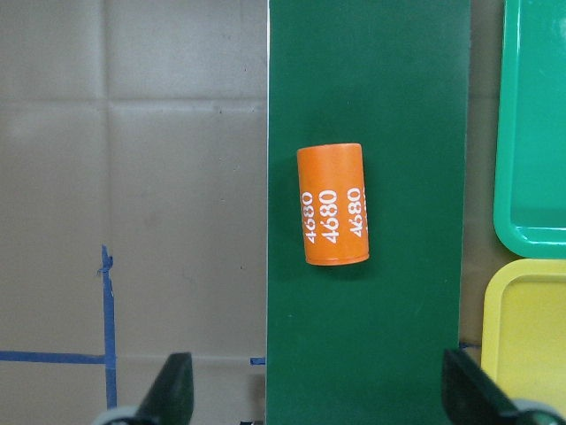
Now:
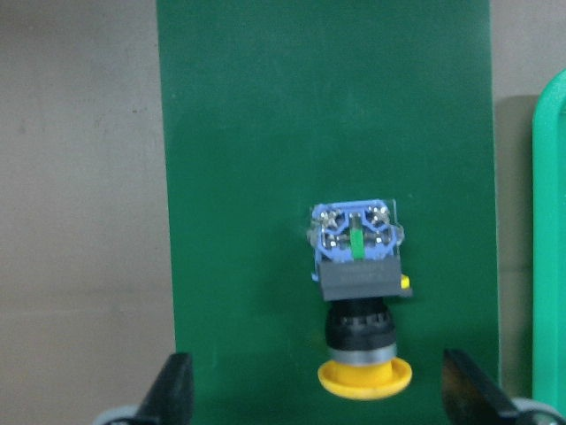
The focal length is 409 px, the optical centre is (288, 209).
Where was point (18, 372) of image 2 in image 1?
[149, 151]
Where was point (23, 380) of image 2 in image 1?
[152, 157]
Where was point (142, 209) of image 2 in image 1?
[237, 44]
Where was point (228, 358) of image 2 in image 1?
[300, 100]
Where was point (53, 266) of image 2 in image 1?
[177, 80]
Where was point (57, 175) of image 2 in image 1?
[183, 19]
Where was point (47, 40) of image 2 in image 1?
out of view
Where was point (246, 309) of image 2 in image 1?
[312, 70]
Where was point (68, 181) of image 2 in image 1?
[190, 23]
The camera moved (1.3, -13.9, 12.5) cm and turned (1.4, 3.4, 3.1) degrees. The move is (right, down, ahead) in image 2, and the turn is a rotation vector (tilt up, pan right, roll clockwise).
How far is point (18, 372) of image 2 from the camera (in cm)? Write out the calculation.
Match in image 1: (149, 151)
Lens distortion: small
With the camera's turn undone = (149, 151) rotated by (-1.4, -3.4, -3.1) degrees = (119, 168)
Parallax in y = 168 - 372 = -204 px
Pixels from centre = 168 - 209 = -41 px
Depth = (focal length * move down - pixels from centre * move ahead) / parallax = (409 * (-13.9) - (-41) * 12.5) / (-204) = (-5685.1 - (-512.5)) / (-204) = -5172.6 / (-204) = 25.4 cm
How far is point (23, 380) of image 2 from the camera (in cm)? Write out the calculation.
Match in image 1: (152, 157)
Lens distortion: small
With the camera's turn undone = (152, 157) rotated by (-1.4, -3.4, -3.1) degrees = (122, 174)
Parallax in y = 174 - 380 = -206 px
Pixels from centre = 174 - 209 = -35 px
Depth = (focal length * move down - pixels from centre * move ahead) / parallax = (409 * (-13.9) - (-35) * 12.5) / (-206) = (-5685.1 - (-437.5)) / (-206) = -5247.6 / (-206) = 25.5 cm
